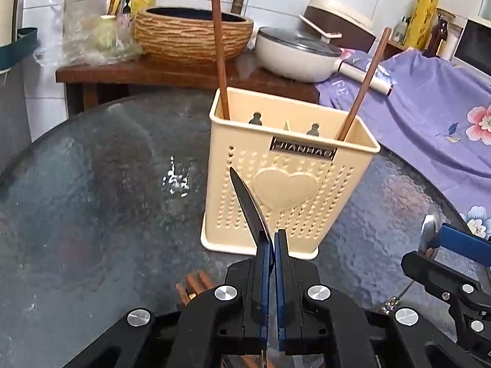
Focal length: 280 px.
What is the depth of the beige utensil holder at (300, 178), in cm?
24.6
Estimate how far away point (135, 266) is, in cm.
24.3
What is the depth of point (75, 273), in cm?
21.1
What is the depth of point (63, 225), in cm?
24.9
